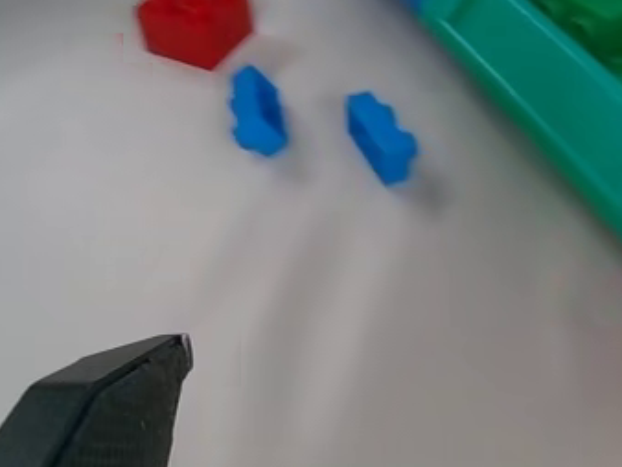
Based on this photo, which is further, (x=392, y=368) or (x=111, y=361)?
(x=392, y=368)

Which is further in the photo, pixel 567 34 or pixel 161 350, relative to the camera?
pixel 567 34

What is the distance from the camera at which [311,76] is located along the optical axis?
0.278 metres

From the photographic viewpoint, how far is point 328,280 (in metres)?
0.211

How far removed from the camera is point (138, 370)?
3.29 inches

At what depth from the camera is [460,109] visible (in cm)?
25.7

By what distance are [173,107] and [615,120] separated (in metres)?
0.153

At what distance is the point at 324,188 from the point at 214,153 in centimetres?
4.1

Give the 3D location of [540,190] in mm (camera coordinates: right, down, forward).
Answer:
(73, -14, 227)

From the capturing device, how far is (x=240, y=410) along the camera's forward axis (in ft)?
0.607

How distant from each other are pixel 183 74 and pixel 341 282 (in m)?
0.117

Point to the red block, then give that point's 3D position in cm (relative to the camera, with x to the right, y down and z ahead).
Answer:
(195,15), at (-4.0, -7.8, 27.5)

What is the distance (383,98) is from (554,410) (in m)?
0.134

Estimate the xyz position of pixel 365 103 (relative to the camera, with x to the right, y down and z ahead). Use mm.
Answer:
(18, -42, 241)

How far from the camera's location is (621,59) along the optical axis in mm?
226

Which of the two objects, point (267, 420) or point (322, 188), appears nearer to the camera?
point (267, 420)

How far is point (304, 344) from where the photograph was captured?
0.645 feet

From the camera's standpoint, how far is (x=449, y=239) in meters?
0.217
